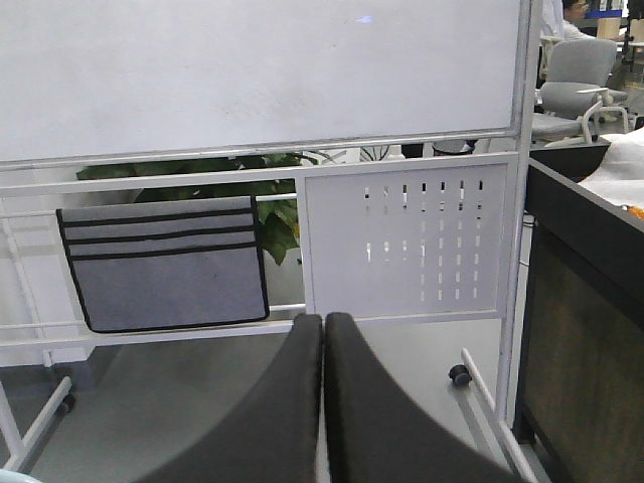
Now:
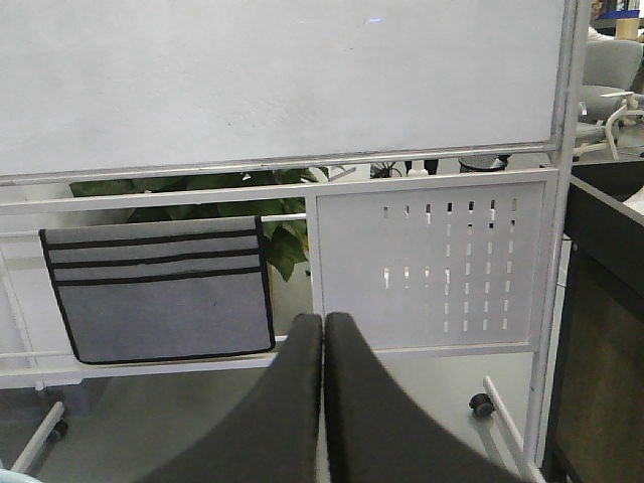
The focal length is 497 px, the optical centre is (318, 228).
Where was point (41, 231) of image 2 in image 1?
[58, 211]
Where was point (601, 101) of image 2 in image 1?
[578, 97]
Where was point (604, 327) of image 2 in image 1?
[560, 292]
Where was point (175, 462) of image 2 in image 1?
on the gripper
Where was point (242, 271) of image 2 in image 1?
[239, 246]
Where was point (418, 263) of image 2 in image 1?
[396, 238]
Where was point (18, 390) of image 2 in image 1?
[27, 367]
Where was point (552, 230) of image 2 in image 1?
[515, 207]
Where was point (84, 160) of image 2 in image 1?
[96, 145]
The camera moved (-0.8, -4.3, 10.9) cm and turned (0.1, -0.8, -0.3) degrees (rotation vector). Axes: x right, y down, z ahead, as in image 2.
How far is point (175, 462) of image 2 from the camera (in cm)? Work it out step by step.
Match in image 1: it moves with the camera, so can't triangulate
Depth by eye ≈ 6.3 cm
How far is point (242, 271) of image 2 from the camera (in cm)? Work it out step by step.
Match in image 1: (239, 246)
Lens distortion: small
Without the rotation = (239, 246) rotated by (-0.1, 0.8, 0.3) degrees = (246, 246)
Parallax in y = 246 - 271 = -25 px
Pixels from centre = 246 - 228 = 18 px
Depth = (focal length · move down - pixels from centre · move ahead) / parallax = (497 · (-4.3) - 18 · 10.9) / (-25) = (-2137.1 - 196.2) / (-25) = -2333.3 / (-25) = 93.3 cm
